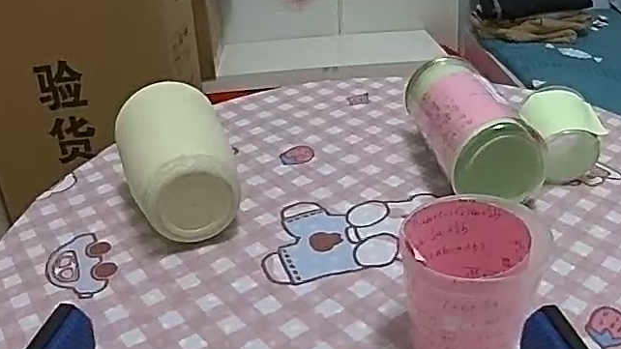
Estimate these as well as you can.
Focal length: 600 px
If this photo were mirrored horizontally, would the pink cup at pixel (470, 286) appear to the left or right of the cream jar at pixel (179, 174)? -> left
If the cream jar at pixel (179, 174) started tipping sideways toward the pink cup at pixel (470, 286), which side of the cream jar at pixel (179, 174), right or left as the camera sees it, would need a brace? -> right
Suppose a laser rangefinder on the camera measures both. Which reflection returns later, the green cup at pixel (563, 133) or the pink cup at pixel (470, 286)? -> the green cup
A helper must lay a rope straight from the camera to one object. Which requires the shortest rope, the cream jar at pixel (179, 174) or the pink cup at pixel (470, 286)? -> the pink cup
